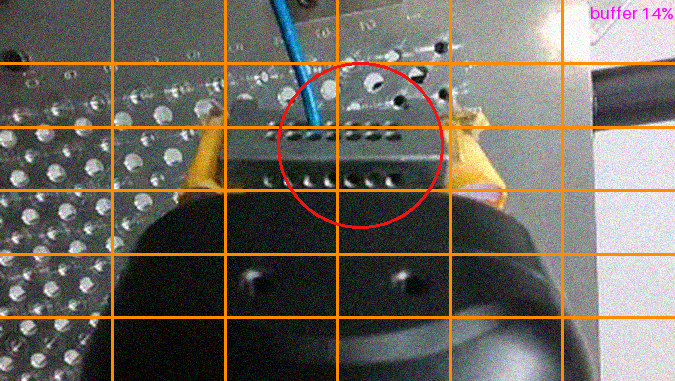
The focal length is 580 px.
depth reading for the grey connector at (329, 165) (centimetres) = 12
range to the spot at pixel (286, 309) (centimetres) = 7
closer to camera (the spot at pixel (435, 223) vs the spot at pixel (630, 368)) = spot at pixel (435, 223)
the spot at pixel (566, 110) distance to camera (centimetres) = 27
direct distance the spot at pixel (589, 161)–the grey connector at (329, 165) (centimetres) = 19
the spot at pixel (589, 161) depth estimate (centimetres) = 27
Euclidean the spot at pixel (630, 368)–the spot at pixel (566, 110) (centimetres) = 16
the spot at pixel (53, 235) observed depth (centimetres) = 30
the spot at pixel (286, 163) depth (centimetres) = 12
